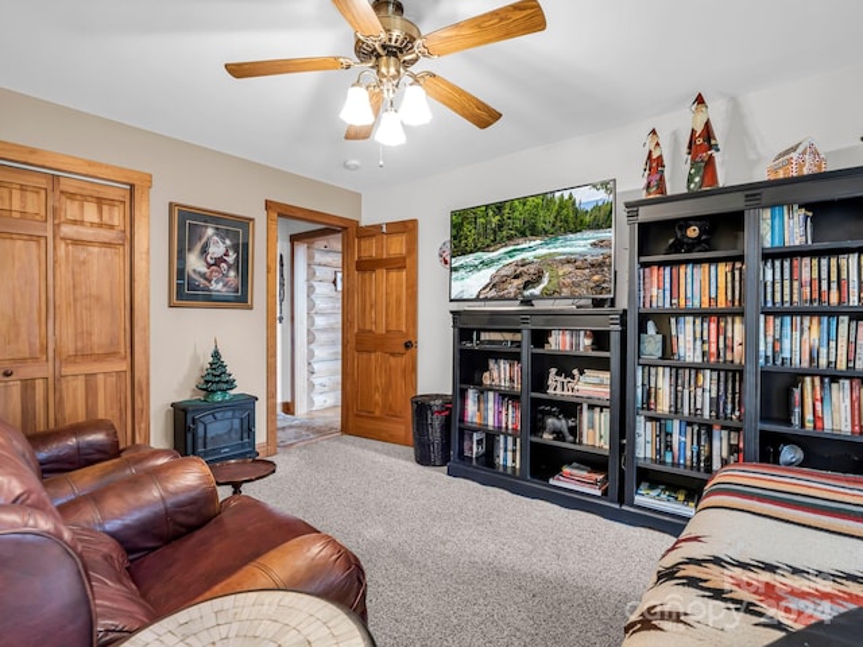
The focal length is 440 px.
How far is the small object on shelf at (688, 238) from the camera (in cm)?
260.0
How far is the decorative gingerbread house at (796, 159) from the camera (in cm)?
219.7
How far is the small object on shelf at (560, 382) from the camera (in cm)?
309.0
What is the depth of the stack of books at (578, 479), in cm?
288.9
